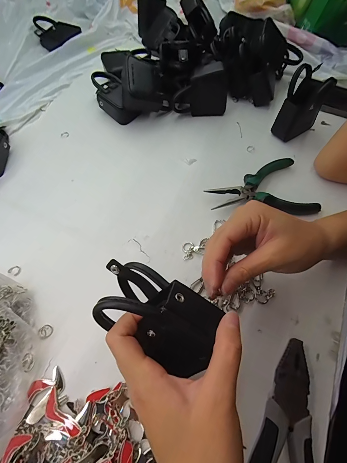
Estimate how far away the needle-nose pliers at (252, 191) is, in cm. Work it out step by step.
Edge pixels: (210, 193), (291, 158)
Real span across the line of sight ≈ 12.7 cm
Span in the image = sqrt((291 - 210)^2 + (193 - 158)^2) = 88 px
Focal length ≈ 240 px
Distance = focal length * real span / span in the image = 240 * 12.7 / 88 = 34.6 cm
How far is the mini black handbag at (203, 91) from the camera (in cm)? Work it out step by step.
Edge pixels: (213, 60), (213, 116)
Real span across the line of sight ≈ 9.9 cm
Span in the image = 116 - 60 = 56 px
Distance = focal length * real span / span in the image = 240 * 9.9 / 56 = 42.4 cm
